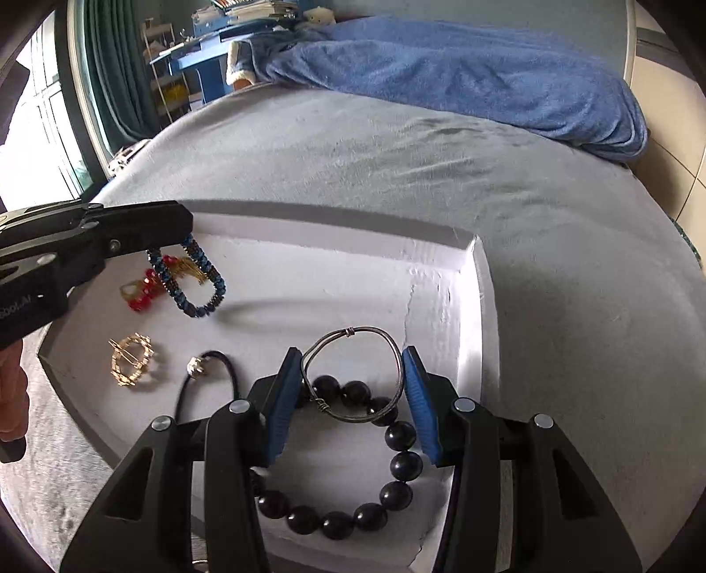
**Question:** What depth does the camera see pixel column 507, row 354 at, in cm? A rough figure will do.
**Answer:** 14

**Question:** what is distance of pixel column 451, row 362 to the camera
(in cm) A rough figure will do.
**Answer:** 14

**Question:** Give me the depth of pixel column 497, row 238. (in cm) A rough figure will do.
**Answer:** 21

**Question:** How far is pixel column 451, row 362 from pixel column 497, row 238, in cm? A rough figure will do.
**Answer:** 14

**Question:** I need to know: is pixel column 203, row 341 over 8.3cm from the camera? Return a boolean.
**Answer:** True

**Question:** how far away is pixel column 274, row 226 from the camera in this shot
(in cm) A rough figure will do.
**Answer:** 19

